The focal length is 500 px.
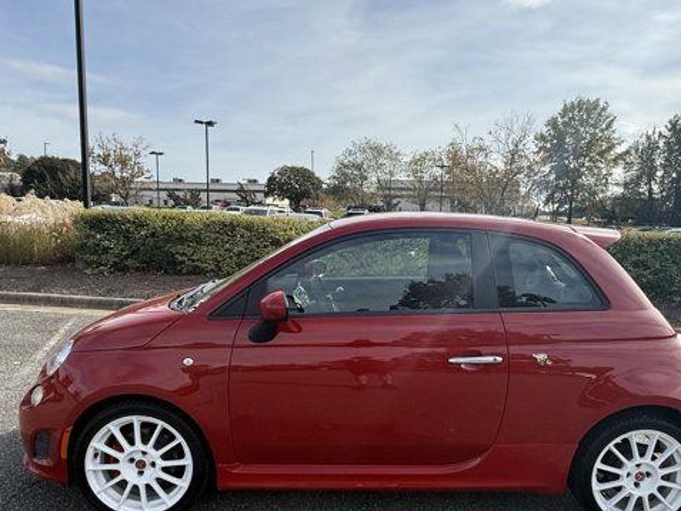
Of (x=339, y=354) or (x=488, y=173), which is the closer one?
(x=339, y=354)

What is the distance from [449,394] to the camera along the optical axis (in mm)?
2380

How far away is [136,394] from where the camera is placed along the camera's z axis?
2.46 metres

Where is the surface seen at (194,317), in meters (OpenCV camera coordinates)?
(-0.73, 0.32, 2.55)

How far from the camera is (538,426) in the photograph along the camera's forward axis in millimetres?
2387

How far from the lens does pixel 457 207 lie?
25453mm

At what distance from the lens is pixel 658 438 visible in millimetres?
2391

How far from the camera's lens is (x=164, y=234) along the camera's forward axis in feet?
29.5

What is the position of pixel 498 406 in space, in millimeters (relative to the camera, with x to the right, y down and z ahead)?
(787, 747, 2382)

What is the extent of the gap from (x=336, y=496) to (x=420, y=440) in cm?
68

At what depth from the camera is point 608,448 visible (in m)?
2.39

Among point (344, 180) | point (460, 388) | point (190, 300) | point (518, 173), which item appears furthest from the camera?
point (344, 180)

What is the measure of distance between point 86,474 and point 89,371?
0.53 metres

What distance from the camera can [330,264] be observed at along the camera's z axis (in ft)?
9.02

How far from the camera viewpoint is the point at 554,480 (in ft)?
7.92

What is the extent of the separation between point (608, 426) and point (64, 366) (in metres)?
2.75

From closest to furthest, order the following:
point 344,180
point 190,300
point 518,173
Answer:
point 190,300 < point 518,173 < point 344,180

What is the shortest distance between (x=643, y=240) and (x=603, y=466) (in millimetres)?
6300

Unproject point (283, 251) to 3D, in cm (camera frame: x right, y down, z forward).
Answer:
(-30, -2, 267)

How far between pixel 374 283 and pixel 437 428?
0.87 metres

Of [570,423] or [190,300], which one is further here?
[190,300]

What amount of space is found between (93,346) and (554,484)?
8.02 ft

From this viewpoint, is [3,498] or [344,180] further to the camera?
[344,180]
